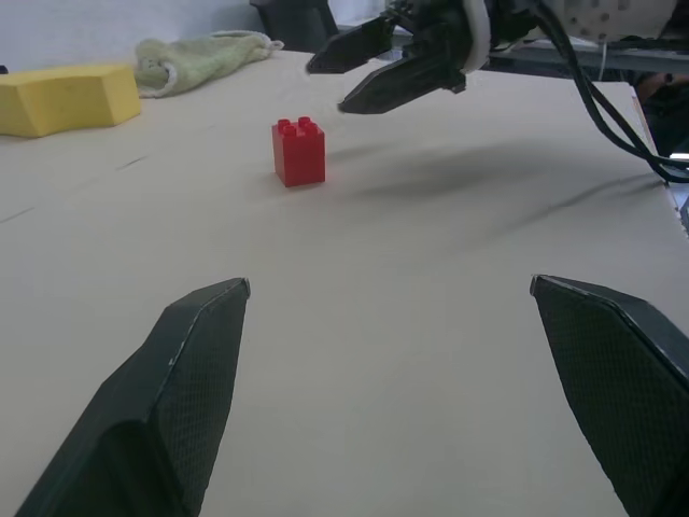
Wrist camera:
distance camera to the surface at (135, 164): 0.344 m
more distant of the surface at (311, 184) / the surface at (589, 334): The surface at (311, 184)
depth to the surface at (640, 332): 0.067 m
measured depth of the surface at (591, 369): 0.077 m
